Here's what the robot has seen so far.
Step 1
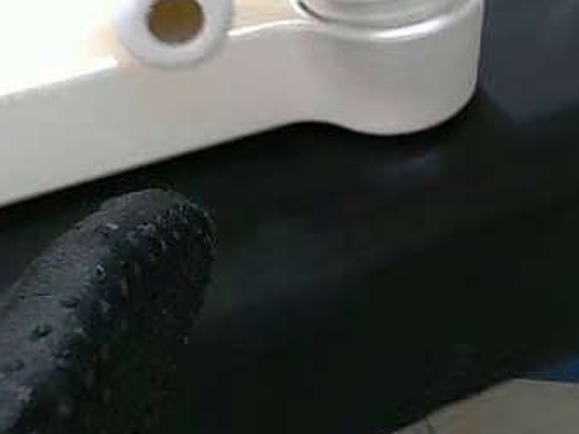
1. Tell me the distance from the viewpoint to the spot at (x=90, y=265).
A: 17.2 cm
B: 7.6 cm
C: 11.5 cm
B
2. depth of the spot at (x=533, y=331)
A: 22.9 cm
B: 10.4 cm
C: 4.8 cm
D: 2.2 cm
A
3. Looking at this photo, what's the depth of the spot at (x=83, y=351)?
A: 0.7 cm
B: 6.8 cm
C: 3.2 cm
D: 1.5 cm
B
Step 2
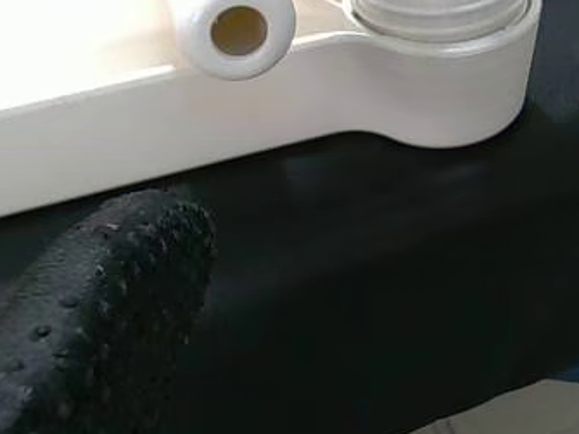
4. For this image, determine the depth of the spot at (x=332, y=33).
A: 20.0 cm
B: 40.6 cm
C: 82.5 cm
A
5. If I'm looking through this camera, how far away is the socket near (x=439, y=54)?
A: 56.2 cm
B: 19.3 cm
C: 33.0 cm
B
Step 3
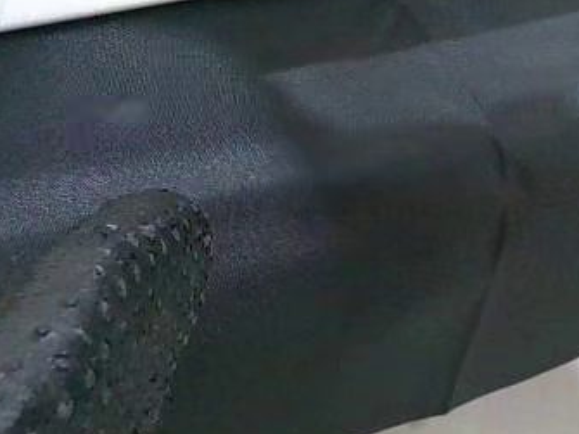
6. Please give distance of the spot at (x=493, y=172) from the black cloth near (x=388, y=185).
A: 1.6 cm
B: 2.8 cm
B
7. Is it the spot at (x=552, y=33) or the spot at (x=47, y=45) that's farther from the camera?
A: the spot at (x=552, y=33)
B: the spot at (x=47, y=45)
A
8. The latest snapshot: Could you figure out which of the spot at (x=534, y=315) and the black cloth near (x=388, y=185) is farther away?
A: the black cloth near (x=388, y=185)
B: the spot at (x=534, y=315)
B
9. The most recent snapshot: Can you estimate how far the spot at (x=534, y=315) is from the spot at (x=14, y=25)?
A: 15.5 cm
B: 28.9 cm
A
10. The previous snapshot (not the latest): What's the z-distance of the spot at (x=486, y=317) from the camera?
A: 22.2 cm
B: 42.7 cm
A
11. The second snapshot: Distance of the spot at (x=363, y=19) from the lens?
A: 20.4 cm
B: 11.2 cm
A
